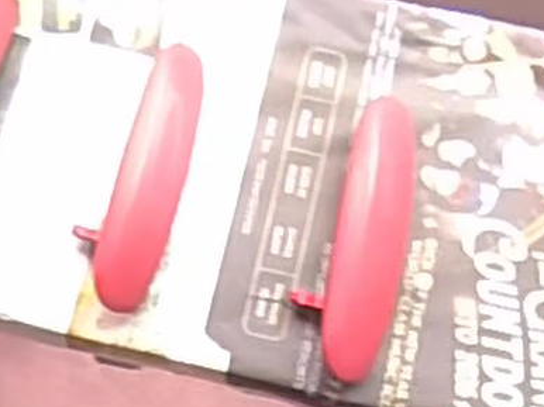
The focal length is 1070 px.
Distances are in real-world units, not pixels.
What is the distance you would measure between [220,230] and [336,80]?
0.117m

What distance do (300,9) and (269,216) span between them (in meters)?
0.137

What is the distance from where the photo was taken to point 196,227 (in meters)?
0.626

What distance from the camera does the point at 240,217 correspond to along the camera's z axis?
2.066 feet

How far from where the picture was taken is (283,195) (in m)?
0.637

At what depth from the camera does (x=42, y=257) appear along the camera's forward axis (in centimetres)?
61.6

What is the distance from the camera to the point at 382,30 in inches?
26.59

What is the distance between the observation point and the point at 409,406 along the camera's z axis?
0.602 meters

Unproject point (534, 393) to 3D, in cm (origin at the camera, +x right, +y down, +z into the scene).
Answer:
(14.5, 10.6, 60.9)

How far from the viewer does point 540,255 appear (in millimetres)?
635

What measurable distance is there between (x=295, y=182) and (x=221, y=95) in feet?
0.231

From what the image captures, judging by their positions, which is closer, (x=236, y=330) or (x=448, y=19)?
(x=236, y=330)

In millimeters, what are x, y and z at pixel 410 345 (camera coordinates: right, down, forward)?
(78, 81, 614)

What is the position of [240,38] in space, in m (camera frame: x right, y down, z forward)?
(-0.020, -0.101, 0.668)

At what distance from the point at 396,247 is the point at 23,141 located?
229 millimetres

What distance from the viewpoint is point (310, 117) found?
0.653m

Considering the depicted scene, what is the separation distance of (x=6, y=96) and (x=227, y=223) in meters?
0.158

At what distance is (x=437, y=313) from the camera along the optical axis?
621mm

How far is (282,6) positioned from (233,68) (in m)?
0.052
